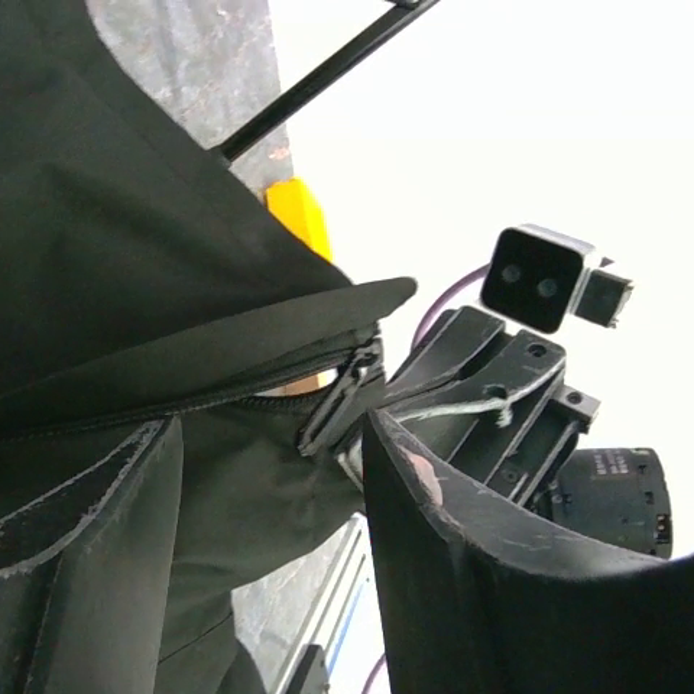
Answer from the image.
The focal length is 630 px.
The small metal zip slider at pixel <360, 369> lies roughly 38 mm from the fingertips.
